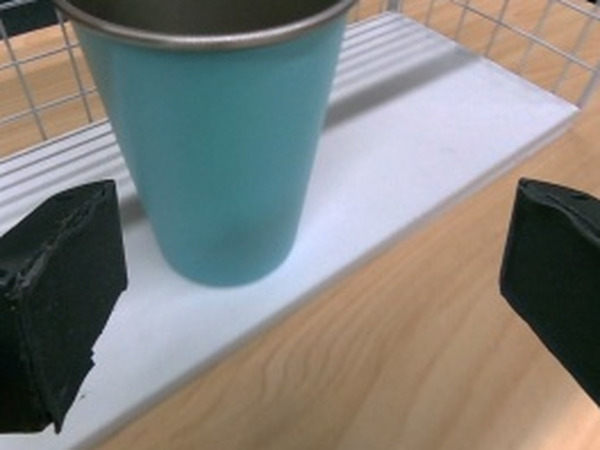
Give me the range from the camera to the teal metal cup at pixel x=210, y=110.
approx. 0.131 m
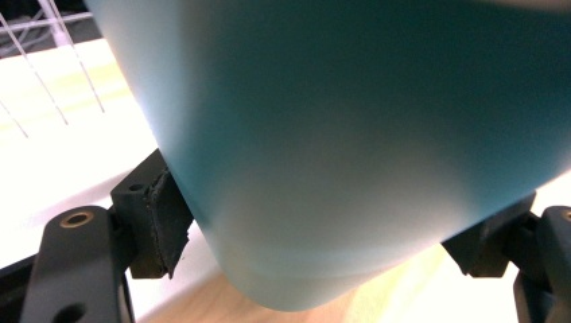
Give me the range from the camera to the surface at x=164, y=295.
approx. 0.155 m
